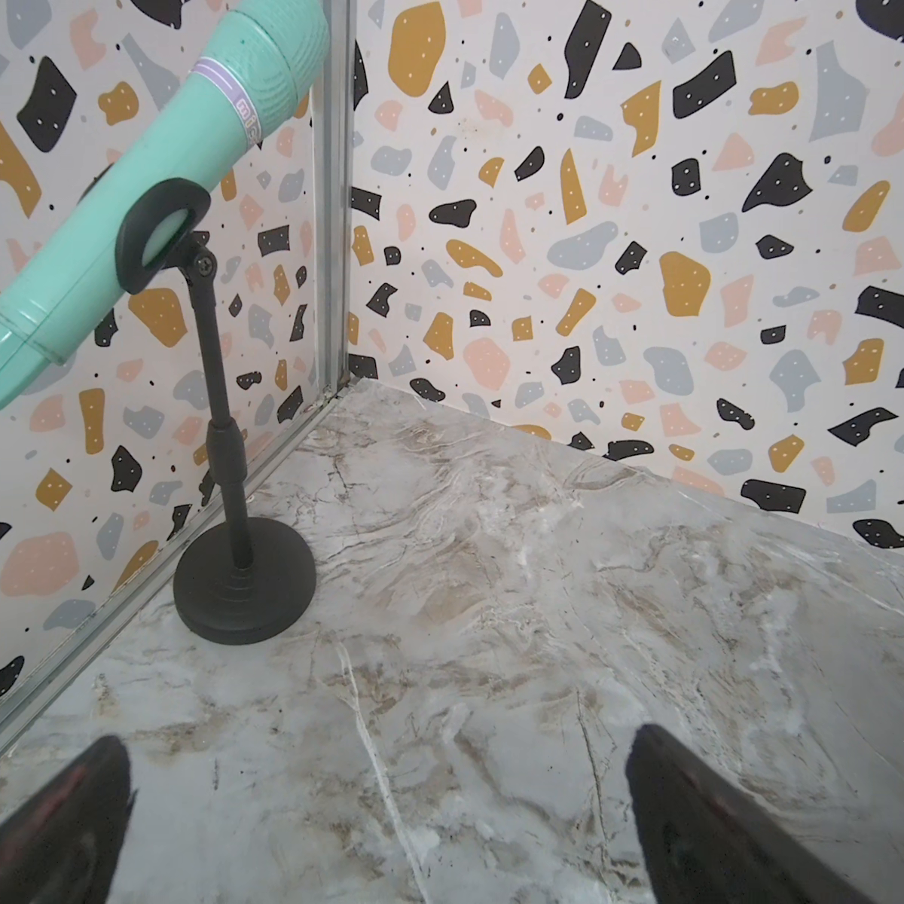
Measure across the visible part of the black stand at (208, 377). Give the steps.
Physical size ≈ 29.0 cm
Edge pixels: (173, 179), (255, 642)
Size in the image = √((255 − 173)² + (642 − 179)²) = 470 px
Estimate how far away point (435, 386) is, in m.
0.644
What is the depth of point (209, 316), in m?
0.276
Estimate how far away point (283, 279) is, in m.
0.541
